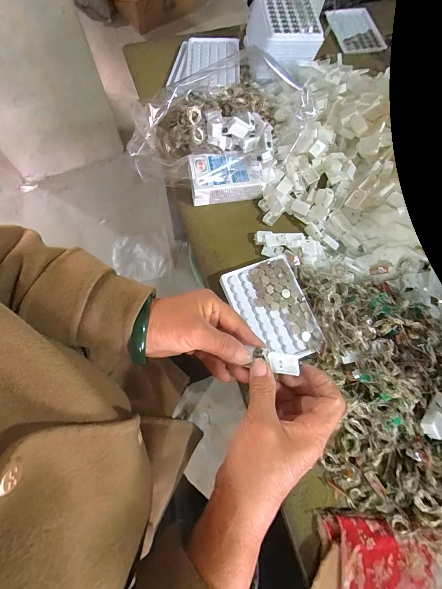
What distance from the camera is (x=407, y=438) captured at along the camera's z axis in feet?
1.163

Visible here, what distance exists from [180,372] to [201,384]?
0.560m

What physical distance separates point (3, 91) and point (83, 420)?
104.7cm

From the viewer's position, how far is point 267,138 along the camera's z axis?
0.378 metres

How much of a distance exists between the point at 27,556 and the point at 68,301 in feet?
0.523

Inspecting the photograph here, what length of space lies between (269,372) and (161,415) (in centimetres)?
18.8

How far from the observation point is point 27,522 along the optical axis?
0.164m

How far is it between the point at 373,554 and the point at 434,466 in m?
0.108

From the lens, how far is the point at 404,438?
0.357 metres

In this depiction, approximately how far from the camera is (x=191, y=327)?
259 mm

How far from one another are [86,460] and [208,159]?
0.369 meters

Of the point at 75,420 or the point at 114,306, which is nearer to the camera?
the point at 75,420

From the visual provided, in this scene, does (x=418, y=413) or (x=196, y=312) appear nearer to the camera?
(x=196, y=312)

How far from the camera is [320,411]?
25.9 centimetres

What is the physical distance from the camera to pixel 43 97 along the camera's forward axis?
0.810m

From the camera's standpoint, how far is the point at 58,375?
19.8 cm

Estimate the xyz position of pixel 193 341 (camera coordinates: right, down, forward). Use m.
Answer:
(-0.026, 0.040, 0.261)

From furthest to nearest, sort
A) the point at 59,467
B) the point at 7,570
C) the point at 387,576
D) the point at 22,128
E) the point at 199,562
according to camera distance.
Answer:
the point at 22,128 > the point at 387,576 > the point at 199,562 > the point at 59,467 > the point at 7,570

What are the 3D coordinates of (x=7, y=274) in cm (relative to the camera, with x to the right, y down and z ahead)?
(-19.8, -2.0, 25.0)

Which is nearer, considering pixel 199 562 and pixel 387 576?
pixel 199 562

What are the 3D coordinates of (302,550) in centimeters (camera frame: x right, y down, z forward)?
(8.4, 26.3, 33.7)

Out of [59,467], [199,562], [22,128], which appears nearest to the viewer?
[59,467]

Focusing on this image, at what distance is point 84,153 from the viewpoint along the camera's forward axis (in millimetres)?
1089
